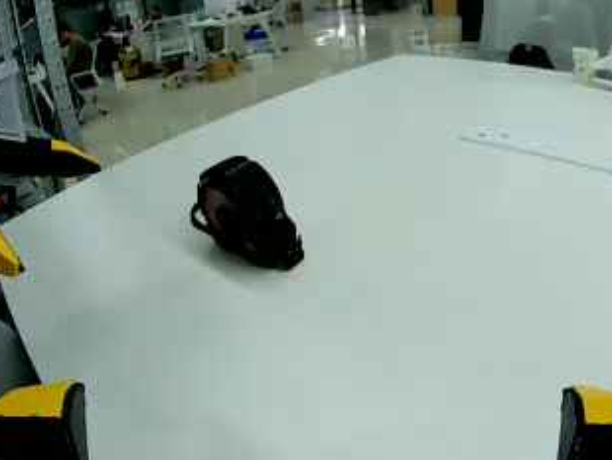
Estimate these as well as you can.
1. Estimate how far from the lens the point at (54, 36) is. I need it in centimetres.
83
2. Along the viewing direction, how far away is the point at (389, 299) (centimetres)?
31
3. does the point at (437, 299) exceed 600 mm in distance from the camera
No
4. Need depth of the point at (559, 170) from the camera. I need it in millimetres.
441
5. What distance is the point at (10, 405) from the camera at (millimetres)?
82
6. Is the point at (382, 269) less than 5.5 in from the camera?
No
